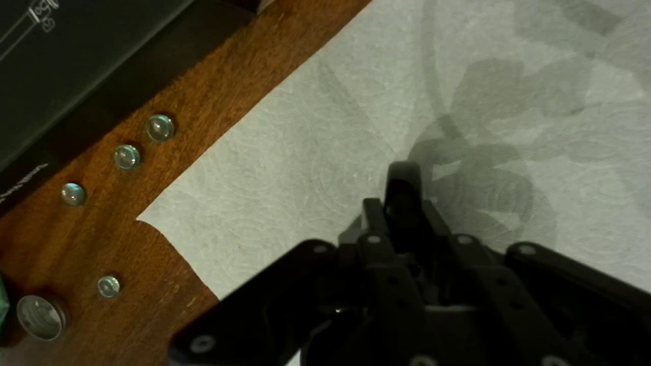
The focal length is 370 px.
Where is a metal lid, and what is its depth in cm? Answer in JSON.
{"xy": [41, 318], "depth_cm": 31.8}
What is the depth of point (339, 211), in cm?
24.7
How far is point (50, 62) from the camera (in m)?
0.18
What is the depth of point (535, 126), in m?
0.21
